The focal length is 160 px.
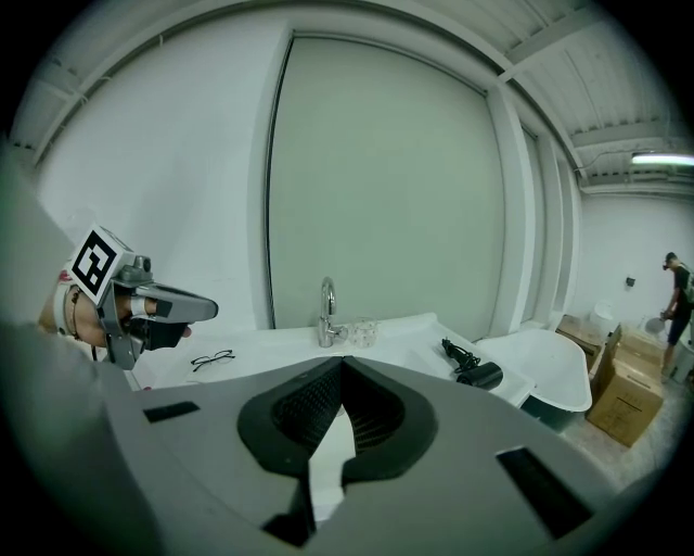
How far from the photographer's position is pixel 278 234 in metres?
0.632

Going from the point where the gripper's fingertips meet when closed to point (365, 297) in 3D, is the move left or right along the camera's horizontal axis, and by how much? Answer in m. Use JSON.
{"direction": "right", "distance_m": 0.095}

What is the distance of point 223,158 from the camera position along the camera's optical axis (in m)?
0.406

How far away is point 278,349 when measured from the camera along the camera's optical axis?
0.506 meters

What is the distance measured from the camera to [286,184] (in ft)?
1.982

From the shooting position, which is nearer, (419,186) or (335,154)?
(335,154)

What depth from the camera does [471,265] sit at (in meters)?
0.872

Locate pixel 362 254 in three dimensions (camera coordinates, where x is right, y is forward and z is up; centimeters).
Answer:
(6.9, 71.8, 9.6)

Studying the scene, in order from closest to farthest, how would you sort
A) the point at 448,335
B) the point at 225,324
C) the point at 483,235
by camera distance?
the point at 225,324 → the point at 448,335 → the point at 483,235

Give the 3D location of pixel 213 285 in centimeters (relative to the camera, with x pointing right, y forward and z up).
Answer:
(-46.2, 47.4, -3.0)

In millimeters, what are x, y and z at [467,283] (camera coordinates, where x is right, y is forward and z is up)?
(755, 890, -47)

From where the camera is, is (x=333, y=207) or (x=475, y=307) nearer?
(x=333, y=207)

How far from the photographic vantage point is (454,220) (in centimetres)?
79.5

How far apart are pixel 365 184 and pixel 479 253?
2.738 feet

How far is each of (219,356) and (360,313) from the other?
0.593 m

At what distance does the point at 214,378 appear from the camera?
35.6 centimetres

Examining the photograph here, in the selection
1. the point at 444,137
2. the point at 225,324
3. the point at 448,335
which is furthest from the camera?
the point at 444,137

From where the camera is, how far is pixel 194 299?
0.154 m

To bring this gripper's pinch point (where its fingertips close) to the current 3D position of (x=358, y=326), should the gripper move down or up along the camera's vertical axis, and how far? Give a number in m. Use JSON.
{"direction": "down", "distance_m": 0.110}

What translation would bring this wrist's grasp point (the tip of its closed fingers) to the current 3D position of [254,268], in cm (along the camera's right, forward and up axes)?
(-32.4, 43.4, 8.0)

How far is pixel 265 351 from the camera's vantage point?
0.491 metres

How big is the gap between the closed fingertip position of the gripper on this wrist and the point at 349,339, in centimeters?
45.4

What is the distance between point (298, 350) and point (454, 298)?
2.952 ft

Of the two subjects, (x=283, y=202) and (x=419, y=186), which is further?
(x=419, y=186)

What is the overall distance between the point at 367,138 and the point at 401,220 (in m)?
0.427

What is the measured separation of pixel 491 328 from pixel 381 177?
4.460 ft

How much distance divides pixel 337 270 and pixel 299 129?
661mm
